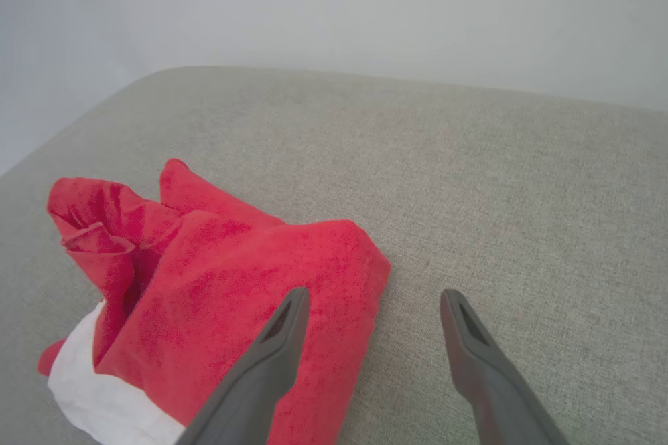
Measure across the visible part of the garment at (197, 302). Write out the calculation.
True span ≈ 11.7 cm
Opposite edges: (160, 408), (235, 198)
Span in pixels = sqrt((235 - 160)^2 + (408 - 198)^2) = 223 px
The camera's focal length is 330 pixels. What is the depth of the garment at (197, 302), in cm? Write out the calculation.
Depth = focal length * true span / span in pixels = 330 * 11.7 / 223 = 17.3 cm
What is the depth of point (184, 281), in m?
0.151
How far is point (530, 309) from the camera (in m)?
0.176
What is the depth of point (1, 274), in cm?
29.9
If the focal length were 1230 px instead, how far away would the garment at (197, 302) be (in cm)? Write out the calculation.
Depth = focal length * true span / span in pixels = 1230 * 11.7 / 223 = 64.5 cm
